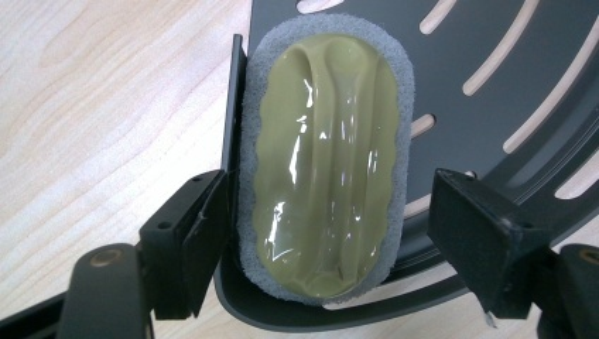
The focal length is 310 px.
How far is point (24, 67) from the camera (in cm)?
15.3
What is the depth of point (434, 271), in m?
0.18
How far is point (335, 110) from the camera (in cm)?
12.1
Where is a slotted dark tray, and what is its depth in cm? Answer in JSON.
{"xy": [481, 117], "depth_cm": 16.8}
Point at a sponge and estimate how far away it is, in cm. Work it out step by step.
Pixel: (304, 26)
Edges: (240, 152), (406, 166)
Apparent size = √((406 − 240)² + (166 − 152)²) = 167 px
True size ≈ 7.8 cm
Depth = focal length × true size / apparent size = 310 × 7.8 / 167 = 14.5 cm
